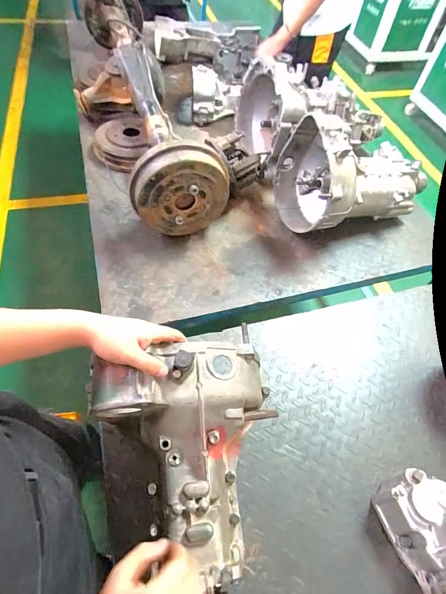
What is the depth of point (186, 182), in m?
0.872
